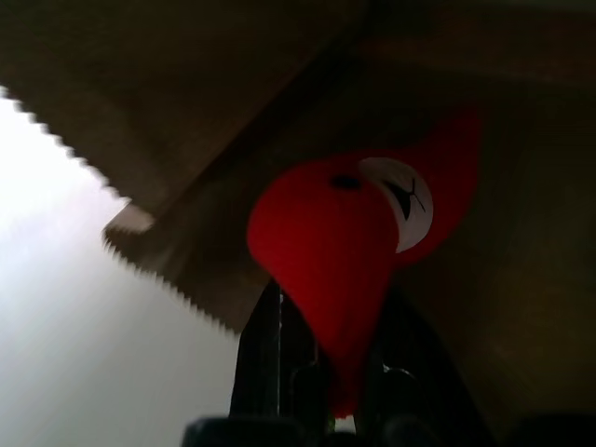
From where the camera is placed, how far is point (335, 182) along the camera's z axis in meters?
0.075

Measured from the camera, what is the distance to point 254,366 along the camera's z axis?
2.41 inches

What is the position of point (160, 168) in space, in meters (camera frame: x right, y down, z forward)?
(-0.033, -0.014, 0.091)

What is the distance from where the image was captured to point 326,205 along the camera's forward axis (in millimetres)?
67

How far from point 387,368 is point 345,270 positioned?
18mm

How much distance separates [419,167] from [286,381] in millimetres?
67

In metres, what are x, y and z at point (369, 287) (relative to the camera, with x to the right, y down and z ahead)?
(0.014, 0.011, 0.066)

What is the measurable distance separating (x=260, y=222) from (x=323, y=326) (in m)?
0.025

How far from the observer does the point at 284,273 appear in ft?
0.223

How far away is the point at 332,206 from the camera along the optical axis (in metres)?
0.067

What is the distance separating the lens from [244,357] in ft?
0.207

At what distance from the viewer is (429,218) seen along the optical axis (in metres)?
0.097

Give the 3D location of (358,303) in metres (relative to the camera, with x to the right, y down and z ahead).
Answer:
(0.012, 0.014, 0.065)

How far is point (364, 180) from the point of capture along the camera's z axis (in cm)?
7.9

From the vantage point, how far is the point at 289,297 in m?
0.068

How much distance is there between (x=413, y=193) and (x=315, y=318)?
0.044 metres
